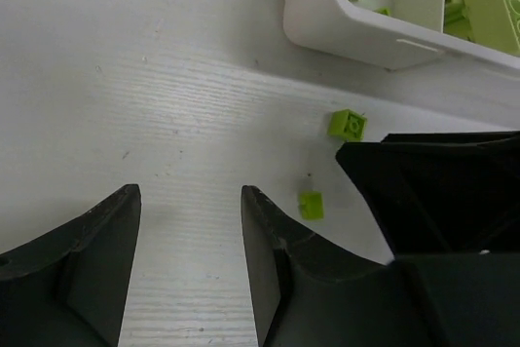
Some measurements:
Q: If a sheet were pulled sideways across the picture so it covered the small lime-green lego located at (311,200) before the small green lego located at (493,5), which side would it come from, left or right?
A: left
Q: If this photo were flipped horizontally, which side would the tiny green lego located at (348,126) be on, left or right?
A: left
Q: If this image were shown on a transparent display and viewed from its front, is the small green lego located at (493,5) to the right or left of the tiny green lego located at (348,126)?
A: right
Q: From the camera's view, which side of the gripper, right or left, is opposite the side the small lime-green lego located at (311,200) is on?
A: left
